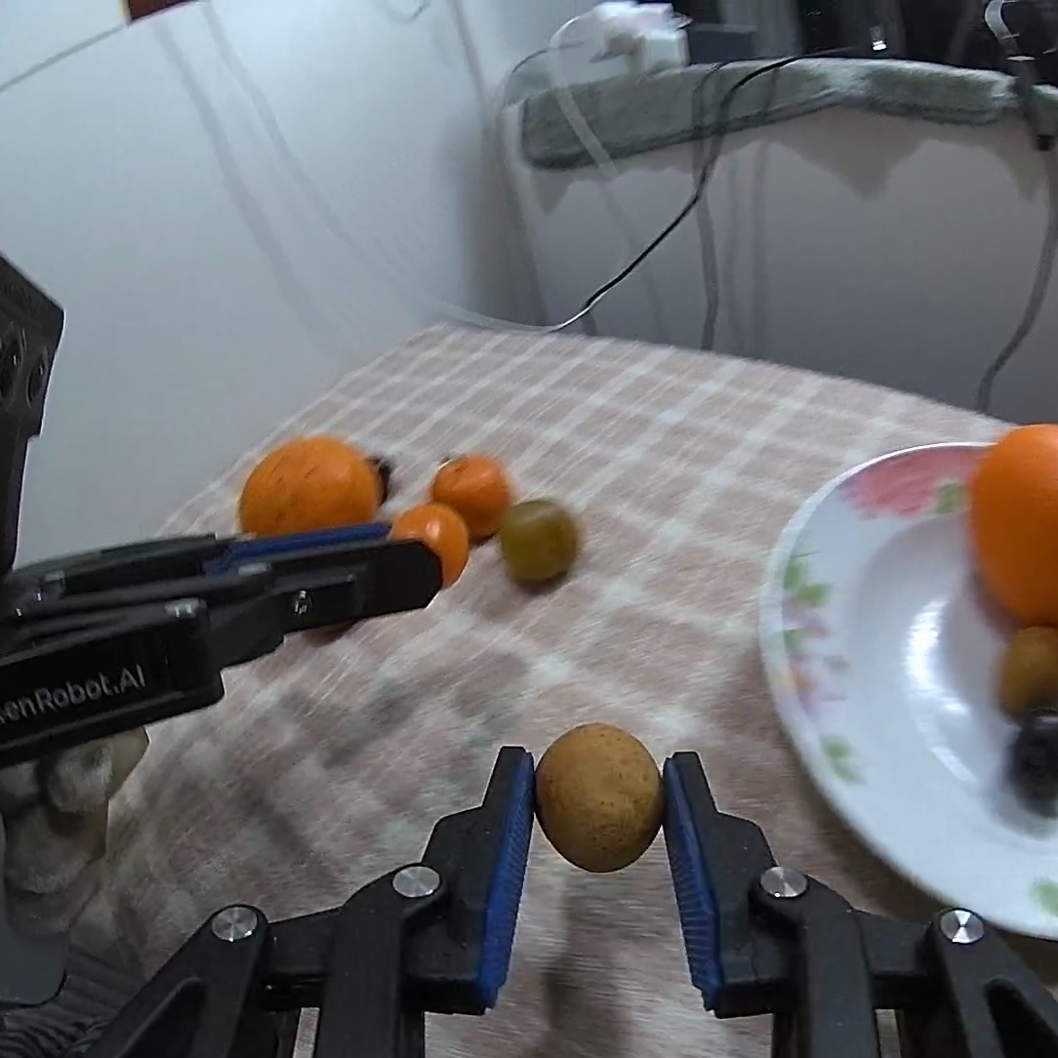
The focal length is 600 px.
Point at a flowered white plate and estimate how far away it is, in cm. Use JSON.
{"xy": [880, 636], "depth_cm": 17.3}
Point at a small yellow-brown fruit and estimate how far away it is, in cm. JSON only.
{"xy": [598, 782], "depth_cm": 11.0}
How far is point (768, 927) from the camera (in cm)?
7.3
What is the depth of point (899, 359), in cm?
40.7
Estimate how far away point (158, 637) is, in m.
0.083
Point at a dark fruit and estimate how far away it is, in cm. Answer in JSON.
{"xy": [1043, 755], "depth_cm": 12.1}
